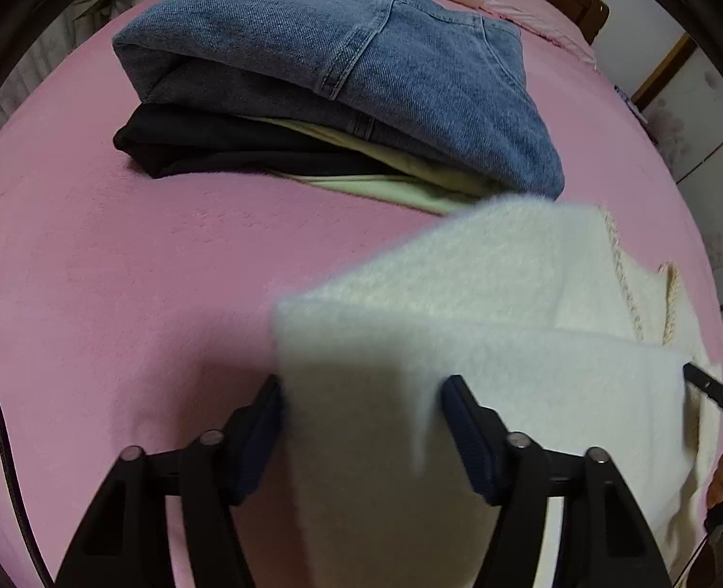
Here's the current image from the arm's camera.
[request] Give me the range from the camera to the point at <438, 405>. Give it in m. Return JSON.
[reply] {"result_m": 0.107}
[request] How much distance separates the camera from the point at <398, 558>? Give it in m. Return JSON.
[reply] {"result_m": 0.086}
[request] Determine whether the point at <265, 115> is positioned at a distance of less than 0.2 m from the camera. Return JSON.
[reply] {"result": true}
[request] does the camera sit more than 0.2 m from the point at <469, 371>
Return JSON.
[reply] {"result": false}
